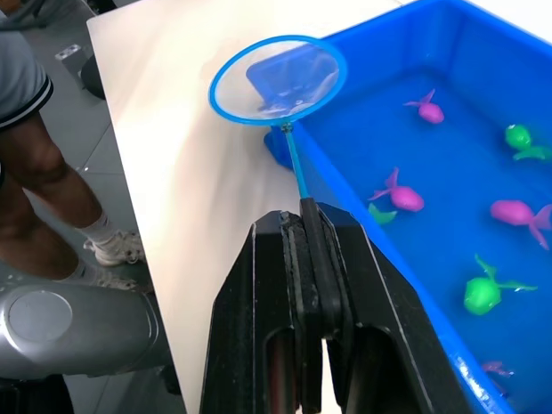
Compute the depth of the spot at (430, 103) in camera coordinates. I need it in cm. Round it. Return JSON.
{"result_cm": 31}
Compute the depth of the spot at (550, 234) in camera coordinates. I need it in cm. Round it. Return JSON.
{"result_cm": 23}
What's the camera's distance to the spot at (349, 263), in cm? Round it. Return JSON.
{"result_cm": 7}
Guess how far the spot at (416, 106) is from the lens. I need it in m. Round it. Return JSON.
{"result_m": 0.32}
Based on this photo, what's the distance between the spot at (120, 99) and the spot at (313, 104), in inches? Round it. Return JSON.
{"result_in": 14}
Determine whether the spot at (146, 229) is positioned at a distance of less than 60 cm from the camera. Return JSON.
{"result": true}
